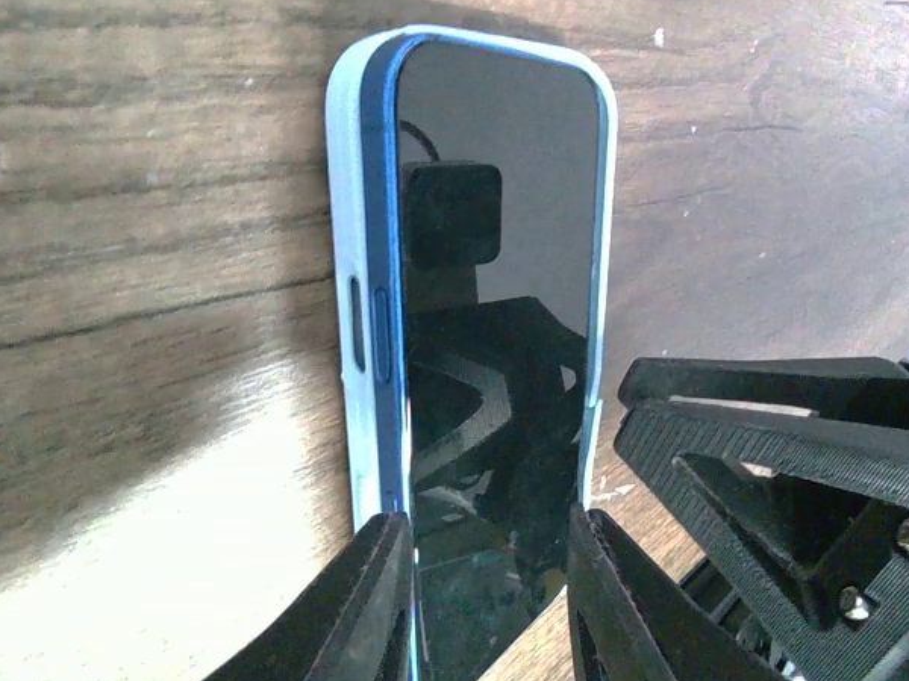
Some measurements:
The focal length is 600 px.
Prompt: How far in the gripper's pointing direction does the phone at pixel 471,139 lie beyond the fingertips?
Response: roughly 4.6 centimetres

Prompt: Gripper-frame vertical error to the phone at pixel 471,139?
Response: up 5.7 centimetres

